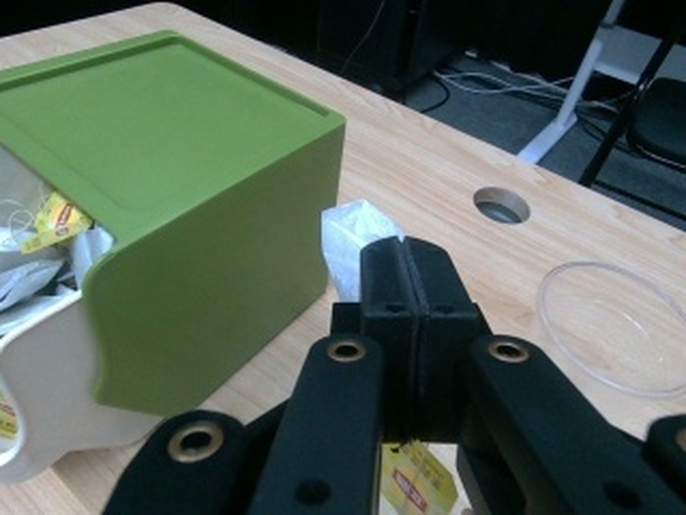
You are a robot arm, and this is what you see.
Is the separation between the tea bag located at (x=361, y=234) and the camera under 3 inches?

nope

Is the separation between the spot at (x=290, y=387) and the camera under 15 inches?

yep

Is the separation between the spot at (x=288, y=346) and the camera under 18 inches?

yep

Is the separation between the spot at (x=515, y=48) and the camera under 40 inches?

nope

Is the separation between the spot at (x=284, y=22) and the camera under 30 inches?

nope

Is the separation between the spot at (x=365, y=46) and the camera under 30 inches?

nope

